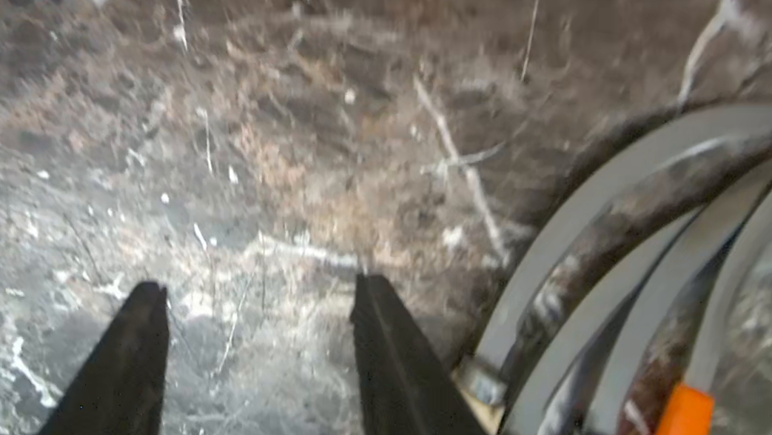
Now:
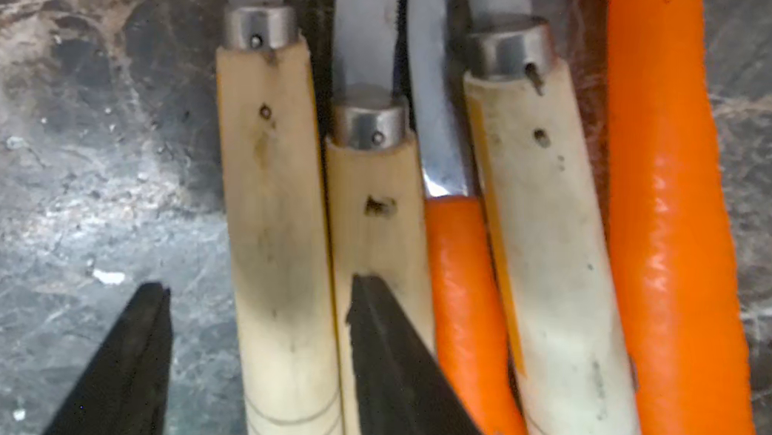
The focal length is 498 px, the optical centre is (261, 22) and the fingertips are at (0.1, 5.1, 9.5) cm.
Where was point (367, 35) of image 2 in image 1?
[531, 409]
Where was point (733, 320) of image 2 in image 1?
out of view
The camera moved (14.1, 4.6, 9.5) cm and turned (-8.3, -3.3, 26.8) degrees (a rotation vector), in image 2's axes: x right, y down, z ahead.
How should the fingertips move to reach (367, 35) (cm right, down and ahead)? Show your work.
Match in image 1: (531, 409)
Lens distortion: small
Without the rotation = (531, 409) rotated by (8.3, 3.3, -26.8) degrees = (672, 162)
Shift in x = 672 - 367 = 305 px
Pixels from centre = 672 - 261 = 411 px
Depth = (focal length * move right - pixels from centre * move ahead) / shift = (498 * 14.1 - 411 * 9.5) / 305 = (7021.8 - 3904.5) / 305 = 3117.3 / 305 = 10.2 cm
Right of the camera = (x - centre x) * depth / focal length = (367 - 261) * 10.2 / 498 = 2.2 cm
Down from the camera = (y - centre y) * depth / focal length = (35 - 22) * 10.2 / 498 = 0.3 cm
Offset = (right, down, depth) - fingertips = (2.2, 0.3, 10.2) - (0.1, 5.1, 9.5) = (2.1, -4.8, 0.7) cm
Between the fingers? no
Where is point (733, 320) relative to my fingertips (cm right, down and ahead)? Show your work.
Match in image 1: out of view, so can't triangulate
Depth by eye ~ 10.7 cm
Right of the camera ~ 10.2 cm
Down from the camera ~ 6.0 cm
Offset = (right, down, depth) - fingertips = (10.2, 6.0, 10.7) - (0.1, 5.1, 9.5) = (10.1, 0.9, 1.2) cm
Between the fingers? no
